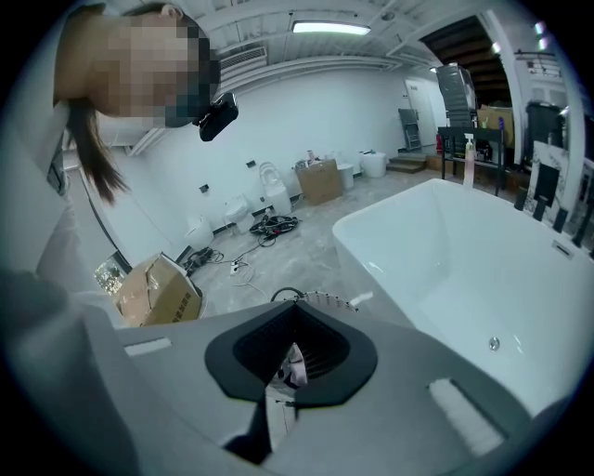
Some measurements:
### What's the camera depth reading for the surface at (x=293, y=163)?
2.69 m

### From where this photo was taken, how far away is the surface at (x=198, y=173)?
2.38 m

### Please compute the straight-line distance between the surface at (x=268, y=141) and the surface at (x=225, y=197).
1.43 m

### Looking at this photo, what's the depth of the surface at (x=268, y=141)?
2.42 m

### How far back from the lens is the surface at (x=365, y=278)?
0.36 m

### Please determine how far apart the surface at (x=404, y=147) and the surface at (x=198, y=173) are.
5.00 m

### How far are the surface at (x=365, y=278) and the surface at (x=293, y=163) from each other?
2.81 m

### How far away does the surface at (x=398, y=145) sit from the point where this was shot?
2.83 m

